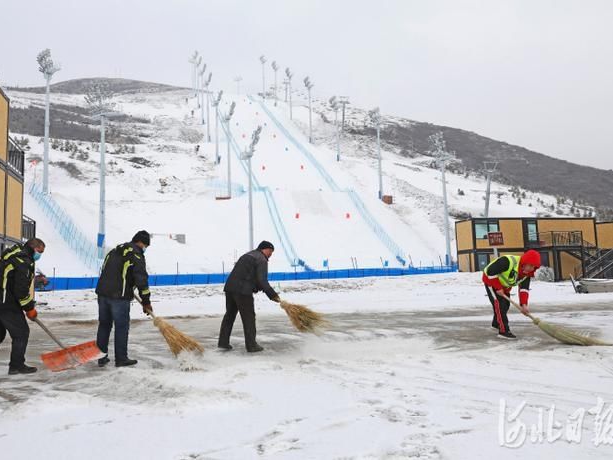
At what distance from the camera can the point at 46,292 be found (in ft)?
72.8

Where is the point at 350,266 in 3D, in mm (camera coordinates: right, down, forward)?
(2954, 2456, 33905)

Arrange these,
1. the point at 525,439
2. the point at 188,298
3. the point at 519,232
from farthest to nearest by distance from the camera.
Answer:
the point at 519,232
the point at 188,298
the point at 525,439

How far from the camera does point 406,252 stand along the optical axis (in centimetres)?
3888

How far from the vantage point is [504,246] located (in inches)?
1444

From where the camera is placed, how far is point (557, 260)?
35.3 meters

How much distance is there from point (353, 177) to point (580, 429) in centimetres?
5763

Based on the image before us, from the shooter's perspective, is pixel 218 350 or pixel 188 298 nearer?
pixel 218 350

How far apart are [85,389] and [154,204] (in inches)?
1491

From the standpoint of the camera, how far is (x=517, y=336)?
27.8 feet

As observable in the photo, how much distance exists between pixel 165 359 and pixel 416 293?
18178 millimetres

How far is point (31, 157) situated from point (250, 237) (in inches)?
1361

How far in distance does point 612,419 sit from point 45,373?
5.63 m

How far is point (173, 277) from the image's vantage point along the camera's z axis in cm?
2547

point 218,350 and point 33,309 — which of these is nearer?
point 33,309

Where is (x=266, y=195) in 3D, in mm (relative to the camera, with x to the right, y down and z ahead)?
(-3637, -3131, 45449)

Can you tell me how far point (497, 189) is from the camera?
3056 inches

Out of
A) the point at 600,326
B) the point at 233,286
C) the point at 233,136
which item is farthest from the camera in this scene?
the point at 233,136

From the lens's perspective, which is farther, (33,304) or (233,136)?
(233,136)

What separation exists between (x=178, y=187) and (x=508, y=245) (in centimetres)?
3103

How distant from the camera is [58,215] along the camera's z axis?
3201cm

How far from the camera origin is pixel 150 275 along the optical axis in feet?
84.2

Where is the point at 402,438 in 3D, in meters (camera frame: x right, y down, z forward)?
(0.63, 1.37, 3.32)
